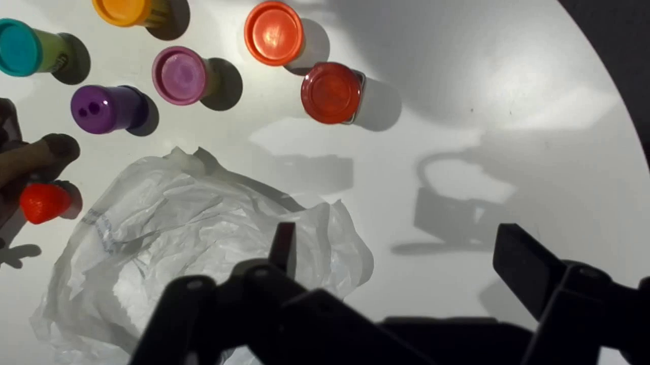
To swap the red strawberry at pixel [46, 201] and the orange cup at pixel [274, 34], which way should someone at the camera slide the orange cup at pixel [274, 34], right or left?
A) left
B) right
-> A) left
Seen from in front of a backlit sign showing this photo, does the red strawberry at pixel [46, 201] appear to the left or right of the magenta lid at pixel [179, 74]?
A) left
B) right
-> A) left
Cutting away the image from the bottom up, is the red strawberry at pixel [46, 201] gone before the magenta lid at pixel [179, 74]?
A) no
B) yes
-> B) yes
